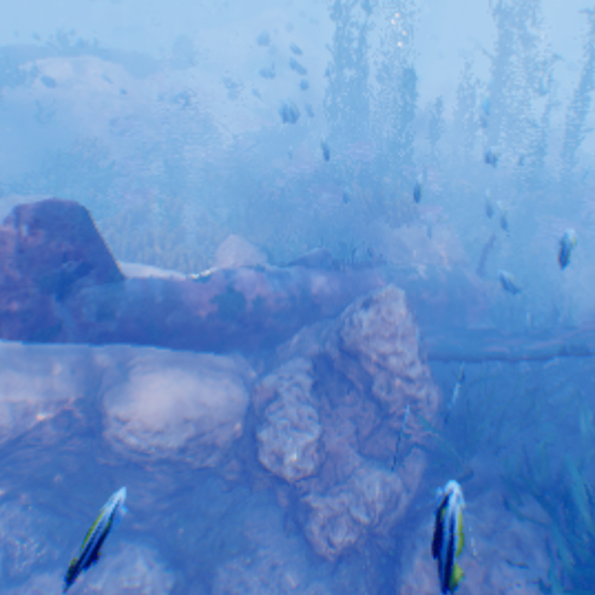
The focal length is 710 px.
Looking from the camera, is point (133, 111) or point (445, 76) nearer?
point (133, 111)

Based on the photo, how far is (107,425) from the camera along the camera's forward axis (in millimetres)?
10627

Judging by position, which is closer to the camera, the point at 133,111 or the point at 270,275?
the point at 270,275

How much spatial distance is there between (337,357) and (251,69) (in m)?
35.5

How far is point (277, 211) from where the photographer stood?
20462 millimetres

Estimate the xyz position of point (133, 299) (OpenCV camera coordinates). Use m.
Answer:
(-2.29, -0.06, 10.48)

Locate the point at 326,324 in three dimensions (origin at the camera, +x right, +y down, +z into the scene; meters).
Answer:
(0.53, 0.35, 12.28)

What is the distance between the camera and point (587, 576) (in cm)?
871

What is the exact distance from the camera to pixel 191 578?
11629mm

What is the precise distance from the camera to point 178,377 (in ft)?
35.9

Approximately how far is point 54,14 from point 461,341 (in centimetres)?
4330

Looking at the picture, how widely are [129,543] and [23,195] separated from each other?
938cm

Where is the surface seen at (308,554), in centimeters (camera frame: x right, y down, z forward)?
(22, 349, 1097)

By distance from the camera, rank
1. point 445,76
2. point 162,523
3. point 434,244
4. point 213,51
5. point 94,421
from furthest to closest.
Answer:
point 445,76 → point 213,51 → point 434,244 → point 162,523 → point 94,421

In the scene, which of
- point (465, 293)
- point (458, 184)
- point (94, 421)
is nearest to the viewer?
point (94, 421)

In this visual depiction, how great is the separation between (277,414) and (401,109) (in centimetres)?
1431

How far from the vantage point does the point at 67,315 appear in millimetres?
9940

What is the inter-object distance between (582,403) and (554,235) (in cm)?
1091

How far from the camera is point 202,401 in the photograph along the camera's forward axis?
10.8 meters

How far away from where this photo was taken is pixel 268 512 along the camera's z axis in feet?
38.2

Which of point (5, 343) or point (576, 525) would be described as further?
point (5, 343)

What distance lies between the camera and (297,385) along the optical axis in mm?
10498

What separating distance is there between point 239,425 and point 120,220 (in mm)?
9230
